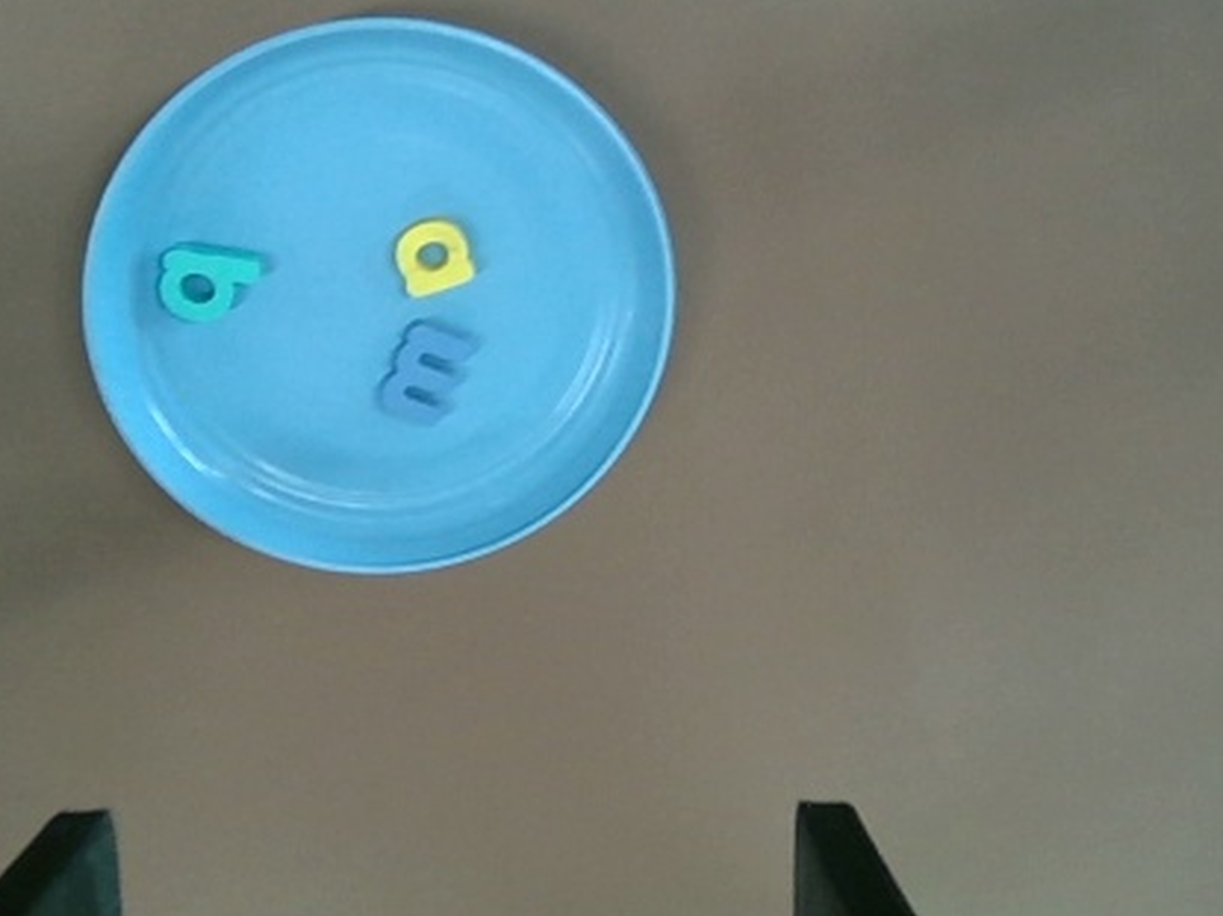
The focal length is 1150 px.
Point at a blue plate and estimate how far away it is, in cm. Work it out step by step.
Location: (384, 266)
Edges: (83, 294), (673, 294)
Size in the image = 673 - 83 = 590 px
Real size: about 19.7 cm
Distance from the camera = focal length * real size / size in the image = 1150 * 19.7 / 590 = 38.4 cm
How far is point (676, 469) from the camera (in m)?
0.46
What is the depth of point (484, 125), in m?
0.39
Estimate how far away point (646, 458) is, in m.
0.45
